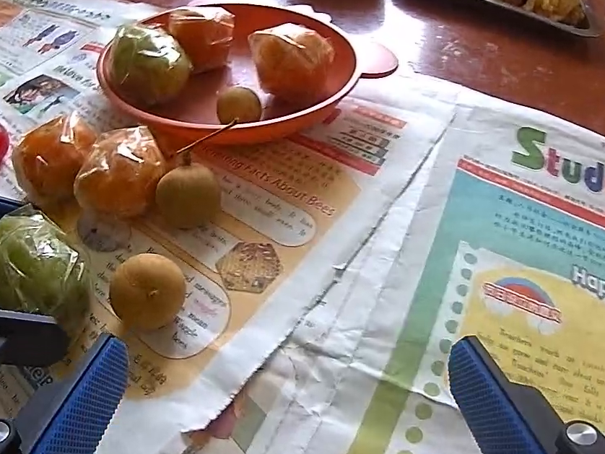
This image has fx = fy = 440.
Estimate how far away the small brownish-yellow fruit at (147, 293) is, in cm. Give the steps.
Real size ≈ 2.6 cm
Edges: (147, 253), (147, 330)
Size in pixels = 330 - 253 = 77 px
Depth = focal length · real size / size in pixels = 440 · 2.6 / 77 = 14.9 cm
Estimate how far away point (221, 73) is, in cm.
25.5
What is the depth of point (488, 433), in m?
0.086
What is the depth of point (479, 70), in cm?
27.3
